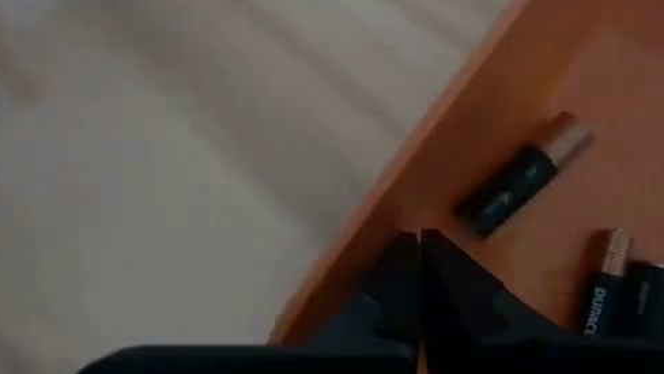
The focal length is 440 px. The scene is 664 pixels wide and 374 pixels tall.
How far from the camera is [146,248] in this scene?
17.6 centimetres

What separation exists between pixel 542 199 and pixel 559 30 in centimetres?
5.9

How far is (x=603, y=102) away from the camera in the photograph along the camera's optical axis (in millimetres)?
143

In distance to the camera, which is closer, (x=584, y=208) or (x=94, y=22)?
(x=584, y=208)

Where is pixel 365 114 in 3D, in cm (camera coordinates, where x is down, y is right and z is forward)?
(-2.7, 1.3, 16.4)

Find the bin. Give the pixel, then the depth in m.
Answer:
(634,99), 0.141 m

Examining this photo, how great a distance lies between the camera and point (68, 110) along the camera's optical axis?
0.191m

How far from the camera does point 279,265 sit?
16.4 cm

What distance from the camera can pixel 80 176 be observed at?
0.186 meters

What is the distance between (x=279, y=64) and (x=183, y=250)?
0.263ft

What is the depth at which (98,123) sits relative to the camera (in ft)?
0.615

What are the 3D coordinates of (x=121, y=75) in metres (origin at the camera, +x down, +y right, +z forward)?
(-0.046, -0.086, 0.188)

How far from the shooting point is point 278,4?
17.7cm

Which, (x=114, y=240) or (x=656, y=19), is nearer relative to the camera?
(x=656, y=19)

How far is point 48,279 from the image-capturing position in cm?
18.4

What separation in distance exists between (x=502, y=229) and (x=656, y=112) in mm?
65

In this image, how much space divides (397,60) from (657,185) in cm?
9.8

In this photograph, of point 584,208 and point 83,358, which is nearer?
point 584,208
